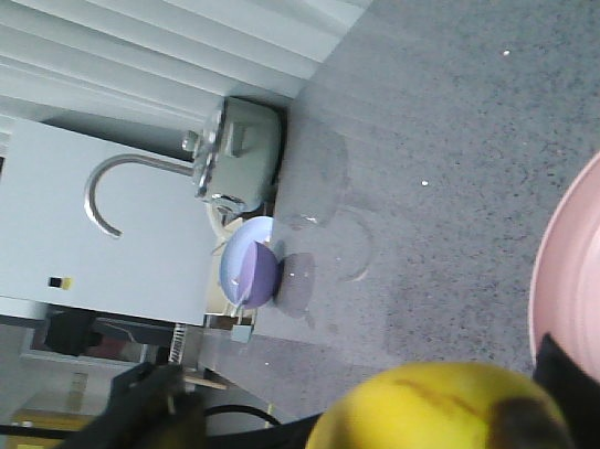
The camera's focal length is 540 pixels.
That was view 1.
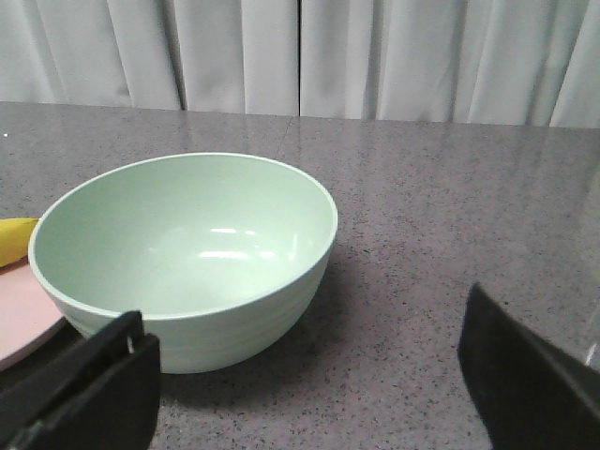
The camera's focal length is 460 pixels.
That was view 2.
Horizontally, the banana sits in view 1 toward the right.
